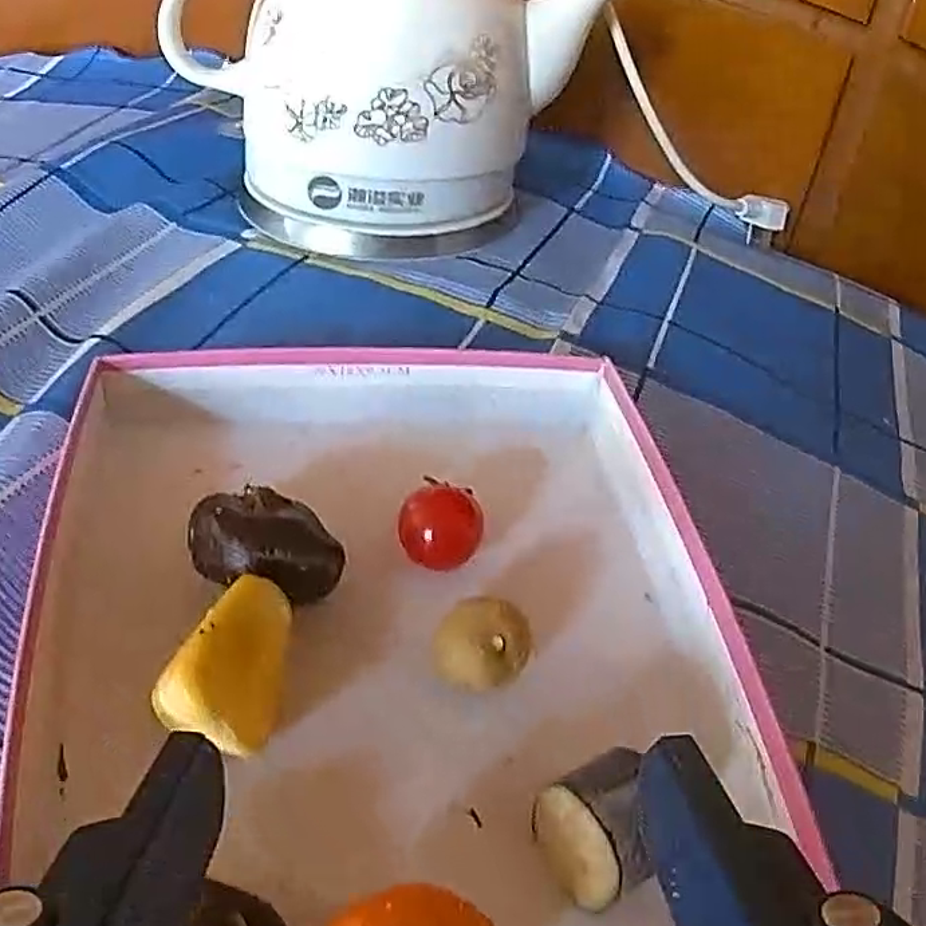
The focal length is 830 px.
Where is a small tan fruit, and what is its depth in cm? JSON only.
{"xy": [483, 645], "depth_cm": 21.0}
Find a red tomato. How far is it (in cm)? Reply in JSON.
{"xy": [438, 524], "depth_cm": 24.1}
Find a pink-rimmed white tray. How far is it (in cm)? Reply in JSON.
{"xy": [355, 387], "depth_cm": 28.7}
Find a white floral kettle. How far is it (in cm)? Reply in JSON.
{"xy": [389, 66], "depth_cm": 32.2}
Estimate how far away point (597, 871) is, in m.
0.170
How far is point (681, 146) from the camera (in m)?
0.482
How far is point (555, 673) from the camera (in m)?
0.232
